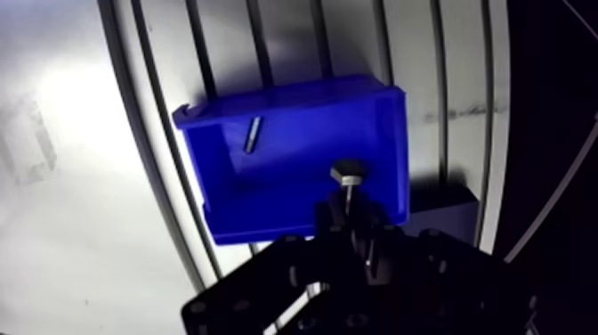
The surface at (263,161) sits 308 mm from the camera.
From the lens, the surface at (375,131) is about 286 mm away.
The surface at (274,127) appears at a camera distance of 294 mm.
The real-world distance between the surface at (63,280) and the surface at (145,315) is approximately 130 mm.
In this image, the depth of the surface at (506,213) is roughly 1376 mm.
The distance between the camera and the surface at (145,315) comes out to 405 mm.
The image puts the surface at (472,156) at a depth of 297 mm.
